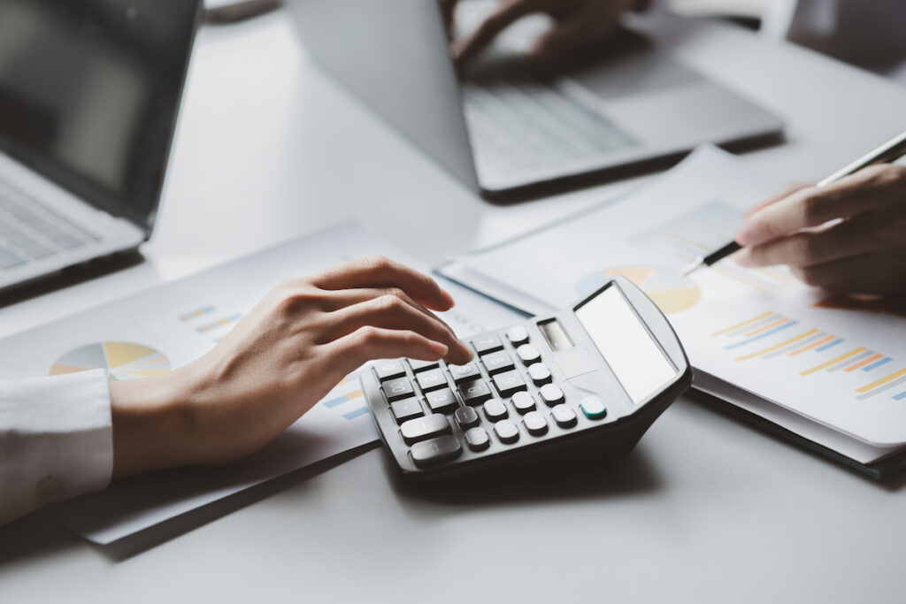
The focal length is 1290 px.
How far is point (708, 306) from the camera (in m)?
0.755
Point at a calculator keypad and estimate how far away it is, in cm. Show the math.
Position in the image: (479, 401)
Endpoints: (390, 408), (597, 397)
Size in the image = √((597 − 390)² + (408 − 397)²) = 207 px
Actual size ≈ 10.5 cm
Depth = focal length × actual size ÷ size in the image = 1290 × 10.5 ÷ 207 = 65.4 cm
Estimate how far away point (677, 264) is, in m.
0.794
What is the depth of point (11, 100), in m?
0.873
